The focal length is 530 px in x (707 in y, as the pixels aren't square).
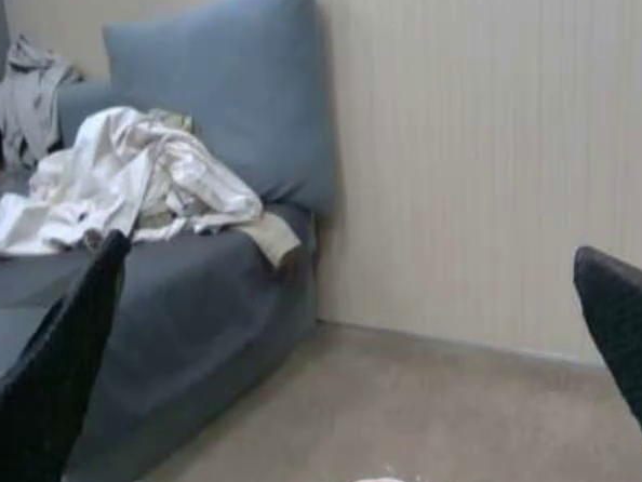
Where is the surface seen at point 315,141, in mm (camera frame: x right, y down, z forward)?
(-16, -170, 1220)

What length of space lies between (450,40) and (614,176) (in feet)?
1.234

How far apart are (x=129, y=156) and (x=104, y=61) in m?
0.673

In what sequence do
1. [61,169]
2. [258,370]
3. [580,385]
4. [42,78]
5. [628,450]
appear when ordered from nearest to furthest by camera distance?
[628,450], [580,385], [258,370], [61,169], [42,78]

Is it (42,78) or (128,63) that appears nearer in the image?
(128,63)

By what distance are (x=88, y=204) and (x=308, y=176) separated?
48.3 centimetres

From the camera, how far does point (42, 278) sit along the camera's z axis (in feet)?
3.186

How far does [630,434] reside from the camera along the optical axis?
2.886ft

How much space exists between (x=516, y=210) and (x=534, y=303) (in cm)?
15.4

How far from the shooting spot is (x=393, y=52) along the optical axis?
1.177 meters

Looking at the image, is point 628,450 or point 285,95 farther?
point 285,95

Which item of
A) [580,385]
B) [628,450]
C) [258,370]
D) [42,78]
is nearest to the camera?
[628,450]

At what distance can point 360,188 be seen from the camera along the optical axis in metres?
1.279

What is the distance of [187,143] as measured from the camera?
1.179 meters

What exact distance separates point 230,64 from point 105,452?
693mm

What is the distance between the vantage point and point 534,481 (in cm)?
81.5

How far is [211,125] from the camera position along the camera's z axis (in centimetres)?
126.1

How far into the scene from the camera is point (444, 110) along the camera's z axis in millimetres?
1140

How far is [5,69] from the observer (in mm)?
1954

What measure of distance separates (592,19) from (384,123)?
439mm

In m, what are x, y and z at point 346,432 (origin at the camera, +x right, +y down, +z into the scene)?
(0.047, 0.274, 0.990)

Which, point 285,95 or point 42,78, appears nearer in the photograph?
point 285,95

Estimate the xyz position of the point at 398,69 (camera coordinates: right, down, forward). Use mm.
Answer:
(169, -282, 1179)
